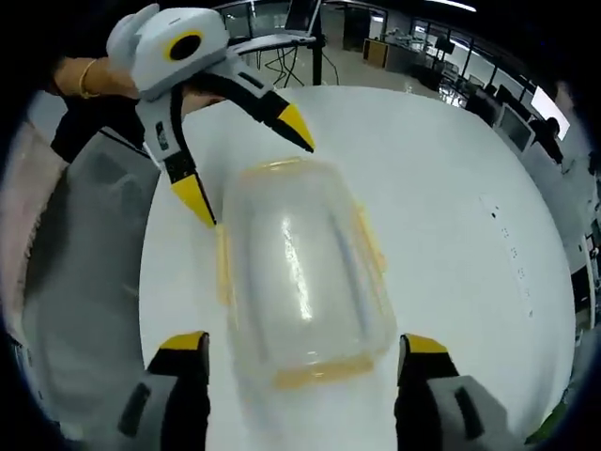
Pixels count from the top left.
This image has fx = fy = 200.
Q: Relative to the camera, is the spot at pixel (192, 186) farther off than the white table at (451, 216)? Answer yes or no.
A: No.
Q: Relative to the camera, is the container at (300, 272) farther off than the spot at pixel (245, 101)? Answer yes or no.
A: Yes.
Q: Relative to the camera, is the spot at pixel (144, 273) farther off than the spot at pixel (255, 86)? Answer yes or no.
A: Yes.
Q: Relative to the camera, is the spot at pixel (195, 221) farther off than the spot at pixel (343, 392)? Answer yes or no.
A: Yes.
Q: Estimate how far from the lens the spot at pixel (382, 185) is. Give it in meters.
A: About 0.257 metres.
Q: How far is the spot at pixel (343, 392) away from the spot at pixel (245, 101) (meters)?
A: About 0.280 metres.
